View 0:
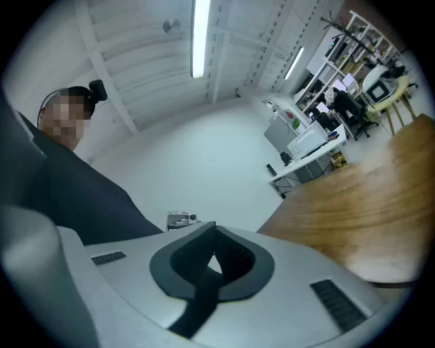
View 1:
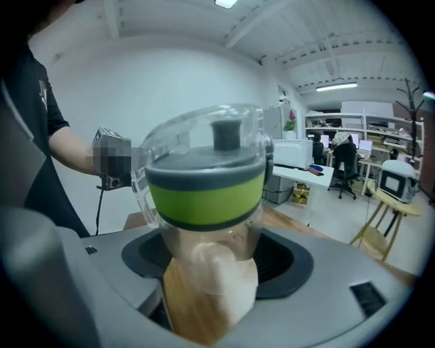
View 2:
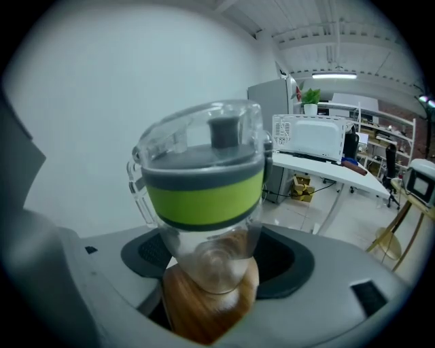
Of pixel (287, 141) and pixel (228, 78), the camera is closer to pixel (287, 141).
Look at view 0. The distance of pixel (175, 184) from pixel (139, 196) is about 0.5 meters.
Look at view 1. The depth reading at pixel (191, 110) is 1.1 meters.
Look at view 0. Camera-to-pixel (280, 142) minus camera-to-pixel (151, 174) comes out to 0.3 meters.
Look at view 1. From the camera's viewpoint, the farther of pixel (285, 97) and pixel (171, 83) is pixel (285, 97).
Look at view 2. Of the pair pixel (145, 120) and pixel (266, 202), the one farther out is pixel (266, 202).
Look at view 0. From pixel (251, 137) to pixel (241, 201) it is 1.2 meters.
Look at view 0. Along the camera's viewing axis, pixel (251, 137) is 1.9 meters out.
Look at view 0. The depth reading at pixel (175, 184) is 1.4 meters.
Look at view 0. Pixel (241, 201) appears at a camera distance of 1.4 meters.
